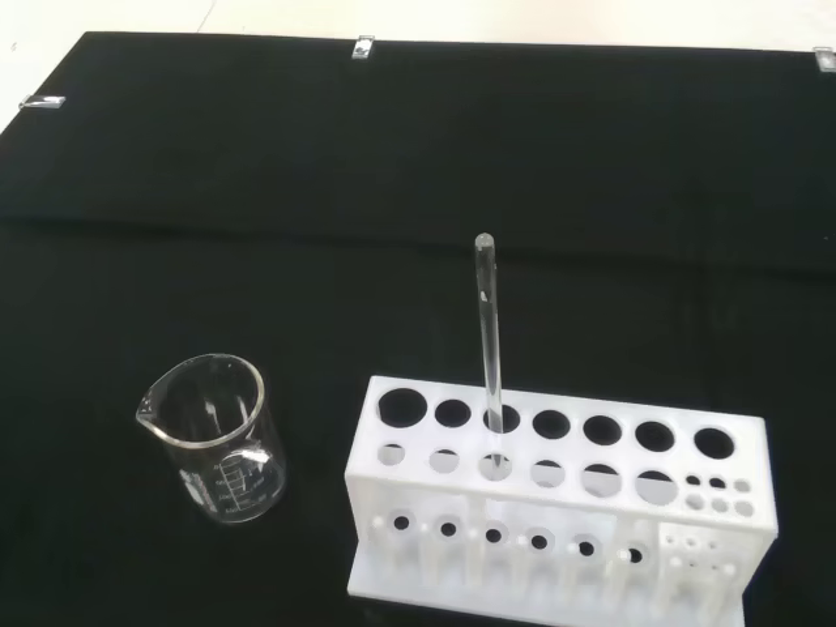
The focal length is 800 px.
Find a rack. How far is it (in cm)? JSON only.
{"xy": [562, 503], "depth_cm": 42.3}
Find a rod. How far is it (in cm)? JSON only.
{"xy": [490, 333], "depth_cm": 38.0}
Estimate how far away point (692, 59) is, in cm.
86.8
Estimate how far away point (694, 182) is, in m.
0.73
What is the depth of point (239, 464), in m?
0.48
